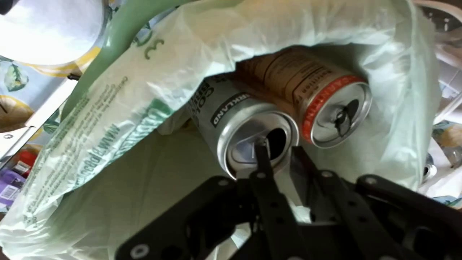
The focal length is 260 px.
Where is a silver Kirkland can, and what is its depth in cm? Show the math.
Position in the image: (239, 121)
Opposite edges: (217, 158), (260, 100)
Apparent span = sqrt((260 - 217)**2 + (158 - 100)**2) = 72 px
Actual span ~ 4.7 cm
Distance from the camera = focal length * actual span / apparent span = 260 * 4.7 / 72 = 17.0 cm
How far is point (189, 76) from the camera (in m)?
0.128
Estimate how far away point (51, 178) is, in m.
0.155
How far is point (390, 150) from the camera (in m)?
0.170
